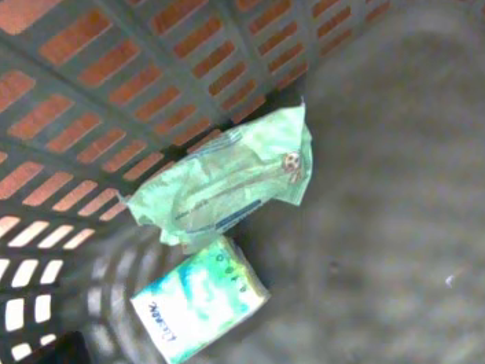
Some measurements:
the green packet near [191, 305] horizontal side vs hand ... Left
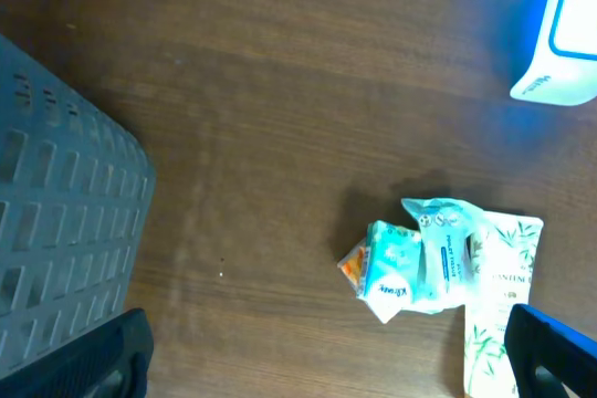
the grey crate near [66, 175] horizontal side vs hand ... Left
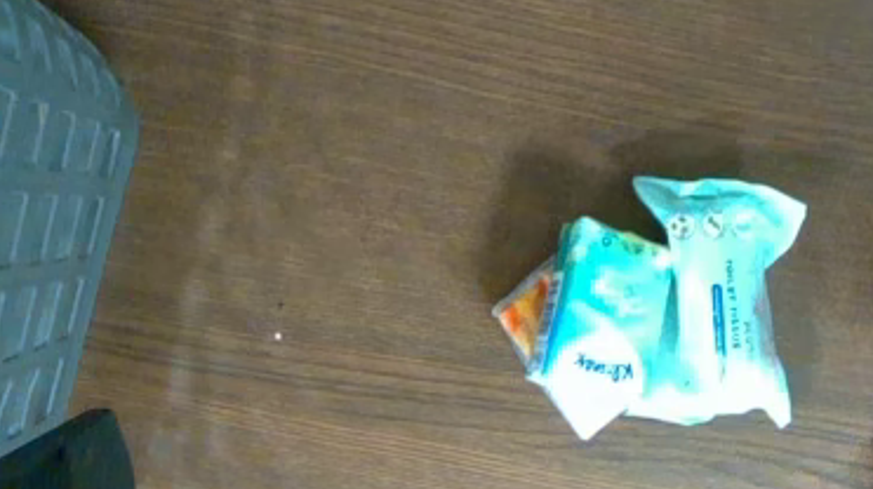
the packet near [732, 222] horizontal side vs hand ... Right
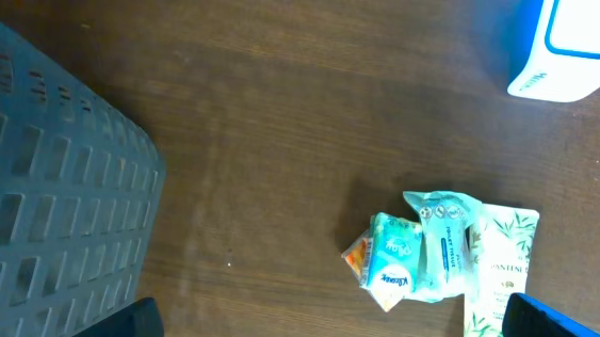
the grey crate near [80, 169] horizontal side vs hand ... Left
